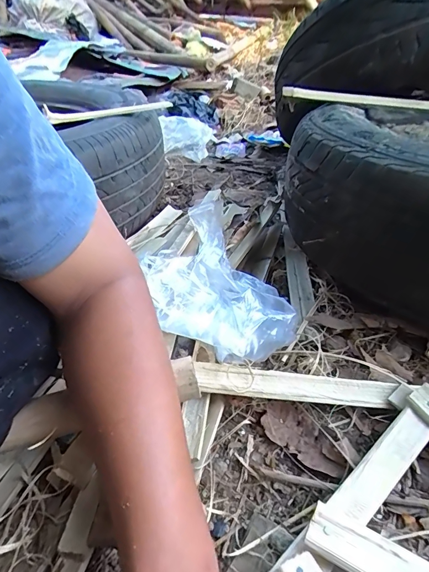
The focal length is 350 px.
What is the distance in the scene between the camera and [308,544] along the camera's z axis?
0.24 m

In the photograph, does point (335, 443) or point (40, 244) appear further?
point (335, 443)

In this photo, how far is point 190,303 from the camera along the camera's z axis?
0.35 m

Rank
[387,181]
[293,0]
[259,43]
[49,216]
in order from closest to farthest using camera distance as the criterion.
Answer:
[49,216] → [387,181] → [259,43] → [293,0]

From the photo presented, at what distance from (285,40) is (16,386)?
8.038 ft

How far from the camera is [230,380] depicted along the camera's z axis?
343mm

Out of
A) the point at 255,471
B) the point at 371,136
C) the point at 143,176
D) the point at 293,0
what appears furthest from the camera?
the point at 293,0

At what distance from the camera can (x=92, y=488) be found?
280mm

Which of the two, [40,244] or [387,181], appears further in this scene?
[387,181]

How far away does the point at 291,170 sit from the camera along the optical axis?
0.52 meters

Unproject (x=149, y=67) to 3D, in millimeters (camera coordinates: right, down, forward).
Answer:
(-283, -952, 1528)

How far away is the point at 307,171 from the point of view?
459 millimetres

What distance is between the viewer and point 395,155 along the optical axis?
369 millimetres

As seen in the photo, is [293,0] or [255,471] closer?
[255,471]

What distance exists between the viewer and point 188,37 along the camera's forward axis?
1.95m

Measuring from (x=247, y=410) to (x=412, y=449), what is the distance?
15.0cm

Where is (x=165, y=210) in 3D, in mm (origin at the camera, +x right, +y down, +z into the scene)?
(-97, -149, 693)

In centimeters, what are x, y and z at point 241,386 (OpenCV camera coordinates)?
(2.6, 9.7, 33.7)

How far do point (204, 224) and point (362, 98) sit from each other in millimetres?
346

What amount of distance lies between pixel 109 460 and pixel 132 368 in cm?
5.6

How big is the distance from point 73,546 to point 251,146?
1108 millimetres

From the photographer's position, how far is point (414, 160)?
0.35 meters

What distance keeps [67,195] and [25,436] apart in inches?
7.71
